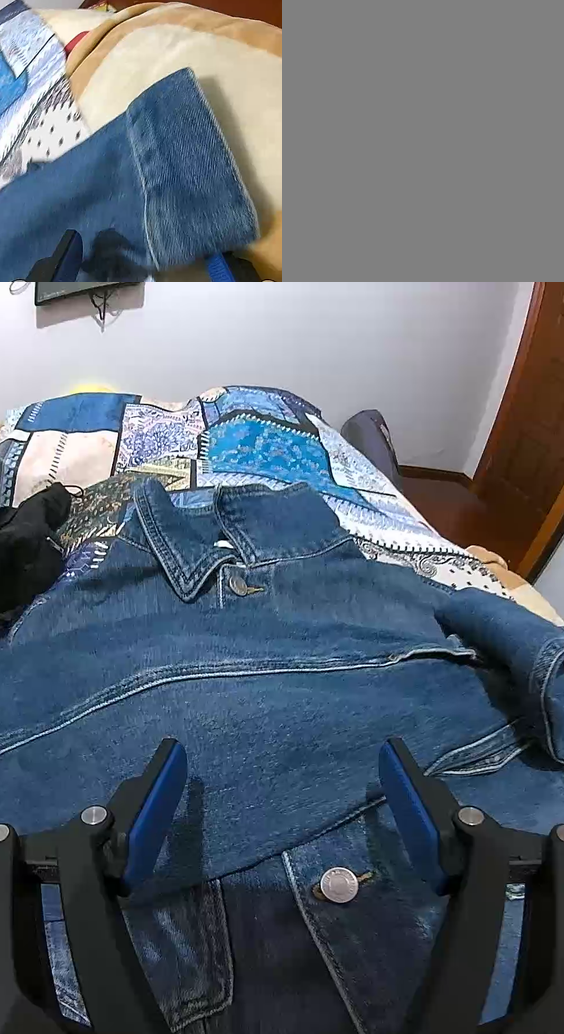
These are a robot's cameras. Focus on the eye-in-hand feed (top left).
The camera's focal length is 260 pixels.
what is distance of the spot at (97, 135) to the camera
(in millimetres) around 154 mm
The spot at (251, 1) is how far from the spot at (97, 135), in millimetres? around 897 mm
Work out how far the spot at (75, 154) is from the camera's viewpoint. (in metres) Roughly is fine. around 0.16 m
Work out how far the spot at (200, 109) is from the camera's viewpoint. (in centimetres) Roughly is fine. around 12 cm
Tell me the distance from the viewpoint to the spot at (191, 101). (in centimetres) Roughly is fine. around 13 cm
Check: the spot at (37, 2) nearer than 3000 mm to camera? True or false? true
